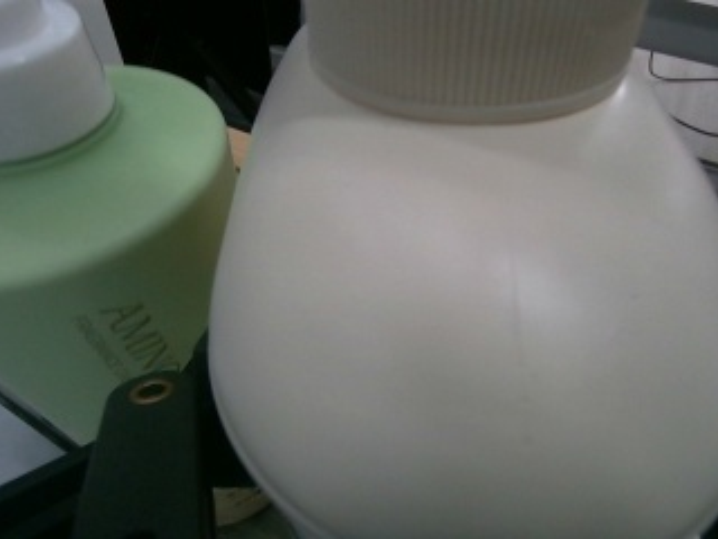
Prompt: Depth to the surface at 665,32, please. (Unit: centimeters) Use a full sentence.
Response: The surface at 665,32 sits 120.3 cm from the camera.

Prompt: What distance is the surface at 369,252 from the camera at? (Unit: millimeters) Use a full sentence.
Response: Measured from the camera, the surface at 369,252 is 61 mm away.

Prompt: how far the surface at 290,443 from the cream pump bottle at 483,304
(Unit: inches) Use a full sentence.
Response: In the real scene, the surface at 290,443 and the cream pump bottle at 483,304 are separated by 1.2 in, point to point.

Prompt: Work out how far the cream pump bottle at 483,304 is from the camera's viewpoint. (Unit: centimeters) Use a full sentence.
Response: The distance between the lens and the cream pump bottle at 483,304 is 5.7 cm.

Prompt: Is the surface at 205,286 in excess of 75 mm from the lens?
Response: Yes

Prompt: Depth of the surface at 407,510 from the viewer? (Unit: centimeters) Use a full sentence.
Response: Measured from the camera, the surface at 407,510 is 5.6 cm away.

